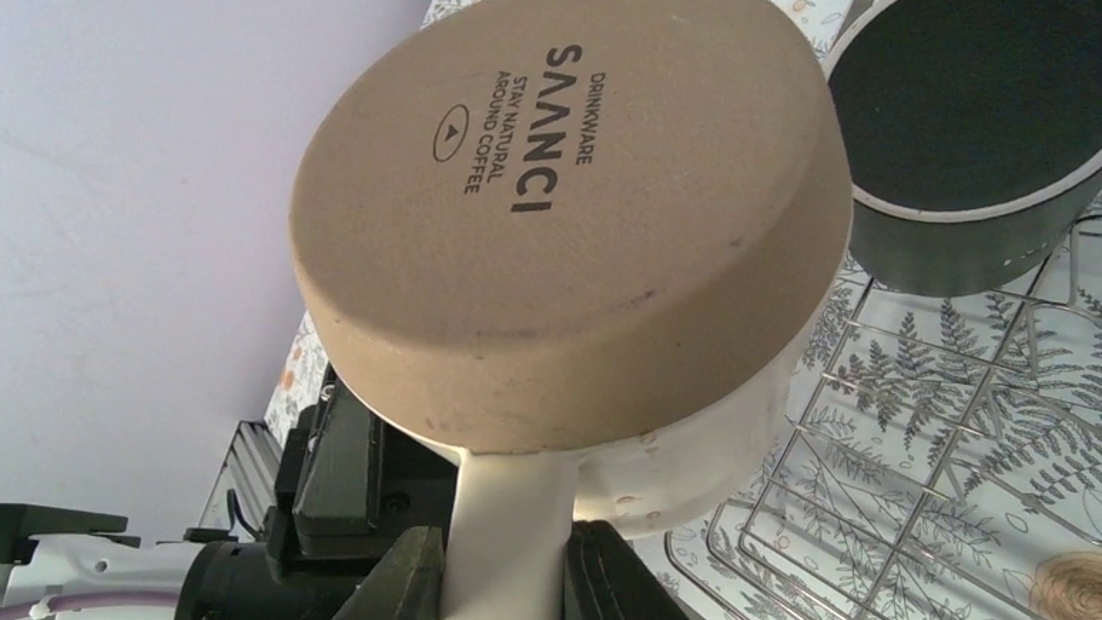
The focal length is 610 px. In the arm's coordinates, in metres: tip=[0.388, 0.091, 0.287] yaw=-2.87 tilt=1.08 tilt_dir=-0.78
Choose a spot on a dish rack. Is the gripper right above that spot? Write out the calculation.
Dish rack: pixel (898, 559)
Where the gripper would land: (940, 595)
Offset right in the picture ~ -0.013 m
Offset up in the picture ~ 0.016 m
Picture right, in the arm's axes = (cos(yaw), sin(yaw)) = (cos(-2.87), sin(-2.87)) = (-0.963, -0.268)
Picture up, in the arm's axes = (-sin(yaw), cos(yaw)) = (0.268, -0.963)
Move = offset right * picture right + offset up * picture up = -0.013 * (-0.963, -0.268) + 0.016 * (0.268, -0.963) = (0.017, -0.012) m
Target = tip + move = (0.388, 0.091) + (0.017, -0.012) = (0.405, 0.079) m
Distance to move = sqrt(0.017**2 + (-0.012)**2) = 0.021 m
Lined up (within 0.02 m)? 0.021 >= 0.02, so no
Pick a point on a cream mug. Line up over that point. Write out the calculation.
Cream mug: pixel (570, 198)
Where the gripper would land: (940, 595)
Offset right in the picture ~ 0.026 m (as if seen from straight overhead; perspective puts the point's pixel left of the landing spot)
Offset up in the picture ~ 0.046 m
Picture right, in the arm's axes = (cos(yaw), sin(yaw)) = (cos(-2.87), sin(-2.87)) = (-0.963, -0.268)
Picture up, in the arm's axes = (-sin(yaw), cos(yaw)) = (0.268, -0.963)
Move = offset right * picture right + offset up * picture up = 0.026 * (-0.963, -0.268) + 0.046 * (0.268, -0.963) = (-0.013, -0.051) m
Target = tip + move = (0.388, 0.091) + (-0.013, -0.051) = (0.375, 0.040) m
Distance to move = sqrt((-0.013)**2 + (-0.051)**2) = 0.053 m
Already lined up (within 0.02 m)? 0.053 >= 0.02, so no
